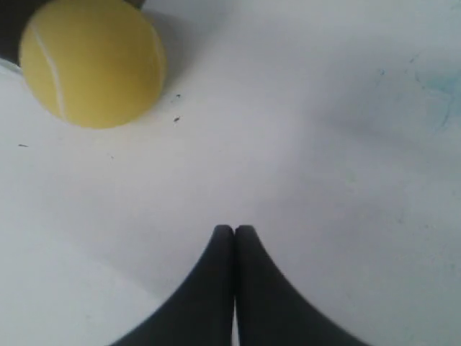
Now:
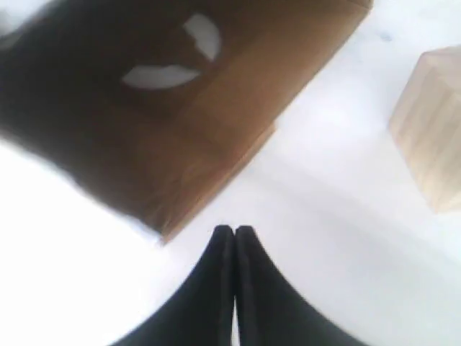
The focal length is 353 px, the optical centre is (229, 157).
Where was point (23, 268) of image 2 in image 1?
out of view
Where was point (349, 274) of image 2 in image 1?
[248, 61]
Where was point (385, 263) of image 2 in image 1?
[281, 39]
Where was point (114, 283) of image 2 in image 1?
[40, 135]
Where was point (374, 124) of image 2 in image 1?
out of view
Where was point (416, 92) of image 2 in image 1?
out of view
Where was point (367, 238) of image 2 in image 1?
[262, 23]
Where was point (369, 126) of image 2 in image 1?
out of view
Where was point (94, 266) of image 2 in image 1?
[20, 127]
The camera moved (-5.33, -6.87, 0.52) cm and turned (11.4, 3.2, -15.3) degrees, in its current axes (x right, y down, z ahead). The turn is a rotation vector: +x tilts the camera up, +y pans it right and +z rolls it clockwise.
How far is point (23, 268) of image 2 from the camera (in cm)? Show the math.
Match in image 1: out of view, so can't triangulate
Estimated depth ≈ 19.8 cm
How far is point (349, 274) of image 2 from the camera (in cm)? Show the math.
Match in image 1: (248, 61)
Lens distortion: small
Corrected for the turn = (248, 61) rotated by (-11.4, -3.2, 15.3) degrees = (243, 138)
Parallax in y = 138 − 274 = -136 px
Pixels from centre = 138 − 157 = -19 px
Depth = (focal length × move down − pixels from centre × move ahead) ÷ parallax = (353 × (-6.87) − (-19) × 0.52) ÷ (-136) = (-2425.11 − (-9.88)) ÷ (-136) = -2415.23 ÷ (-136) = 17.8 cm
